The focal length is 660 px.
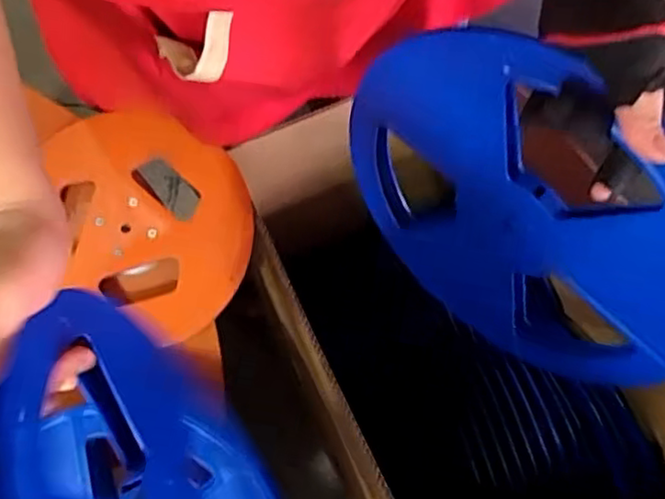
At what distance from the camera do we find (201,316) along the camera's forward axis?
2.243 ft

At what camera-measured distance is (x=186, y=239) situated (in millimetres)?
710

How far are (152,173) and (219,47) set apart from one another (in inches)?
12.12

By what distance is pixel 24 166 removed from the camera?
357 millimetres

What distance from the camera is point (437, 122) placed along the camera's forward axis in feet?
1.761

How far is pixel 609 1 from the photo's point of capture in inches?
15.10

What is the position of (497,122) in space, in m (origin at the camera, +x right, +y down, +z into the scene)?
(0.116, -0.091, 0.487)

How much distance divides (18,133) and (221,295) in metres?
0.359

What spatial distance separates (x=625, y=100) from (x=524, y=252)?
0.606 ft

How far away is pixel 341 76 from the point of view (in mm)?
592

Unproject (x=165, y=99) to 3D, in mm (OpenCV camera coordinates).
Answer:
(-153, -134, 585)

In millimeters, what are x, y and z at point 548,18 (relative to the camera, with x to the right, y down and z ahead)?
(127, -137, 409)

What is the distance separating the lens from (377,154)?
0.600 metres

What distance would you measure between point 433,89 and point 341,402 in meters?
0.306

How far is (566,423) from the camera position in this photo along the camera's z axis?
0.814 meters

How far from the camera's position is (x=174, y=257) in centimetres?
70.1

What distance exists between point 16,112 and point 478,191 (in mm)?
341

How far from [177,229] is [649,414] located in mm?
617
